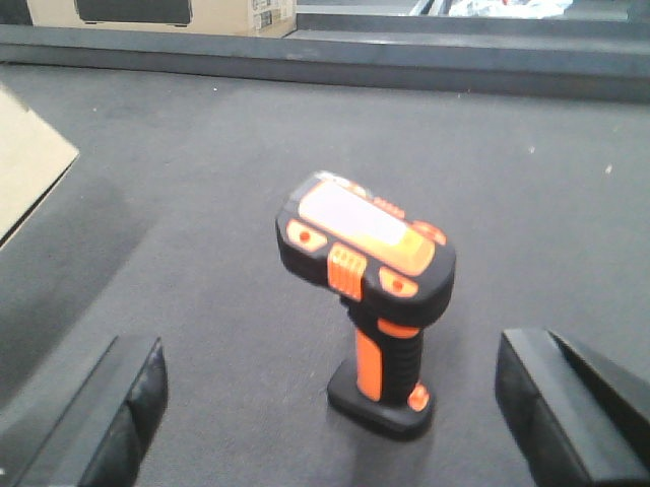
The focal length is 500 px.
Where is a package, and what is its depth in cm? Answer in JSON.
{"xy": [229, 17], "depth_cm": 89.4}
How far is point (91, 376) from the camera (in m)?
0.091
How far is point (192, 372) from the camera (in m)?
0.425
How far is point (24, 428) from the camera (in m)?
0.077
